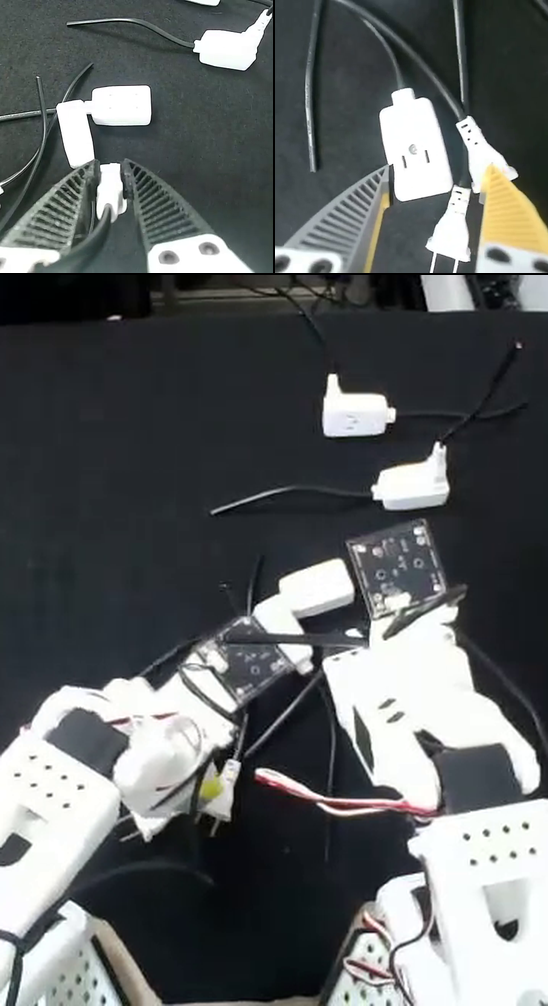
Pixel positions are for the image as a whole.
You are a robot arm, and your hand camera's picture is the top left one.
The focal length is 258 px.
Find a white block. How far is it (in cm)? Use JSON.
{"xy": [120, 105], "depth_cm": 20.8}
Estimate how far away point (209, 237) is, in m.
0.08
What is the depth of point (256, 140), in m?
0.23
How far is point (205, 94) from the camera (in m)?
0.24
